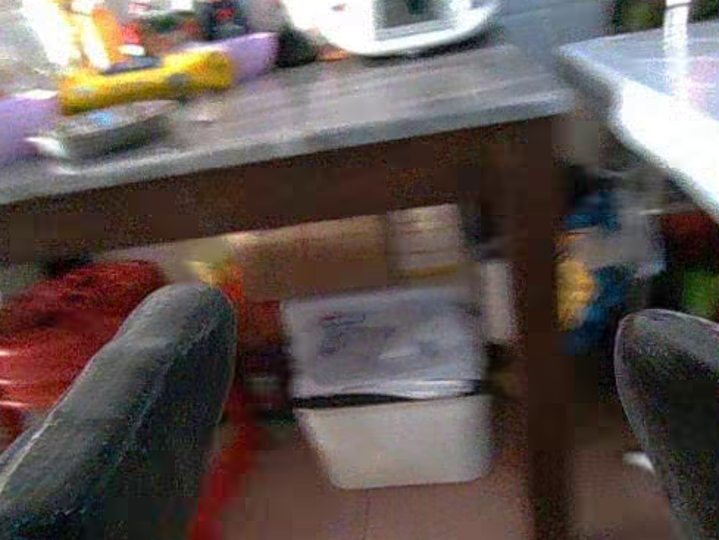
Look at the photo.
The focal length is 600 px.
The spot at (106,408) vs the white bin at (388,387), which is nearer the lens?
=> The spot at (106,408).
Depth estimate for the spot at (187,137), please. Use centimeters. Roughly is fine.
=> Around 64 cm.
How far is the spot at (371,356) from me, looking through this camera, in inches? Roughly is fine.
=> Around 38 in.
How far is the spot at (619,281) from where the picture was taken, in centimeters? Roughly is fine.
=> Around 85 cm.
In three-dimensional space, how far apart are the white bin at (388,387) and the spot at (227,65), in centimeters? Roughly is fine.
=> Around 55 cm.
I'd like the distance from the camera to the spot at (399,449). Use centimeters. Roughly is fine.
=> Around 99 cm.
